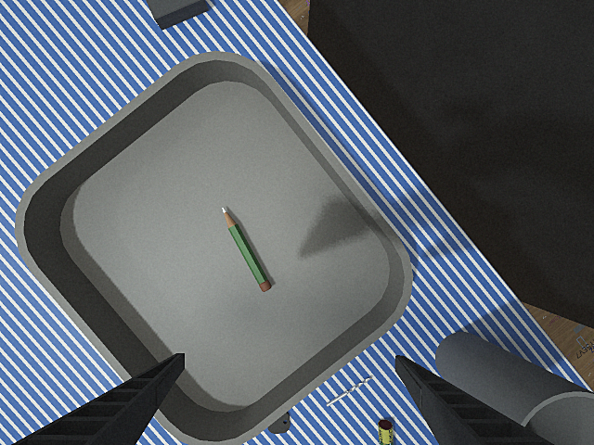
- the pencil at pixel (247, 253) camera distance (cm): 25.5
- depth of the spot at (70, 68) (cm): 26.0
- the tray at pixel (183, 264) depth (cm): 26.4
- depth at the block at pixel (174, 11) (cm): 24.6
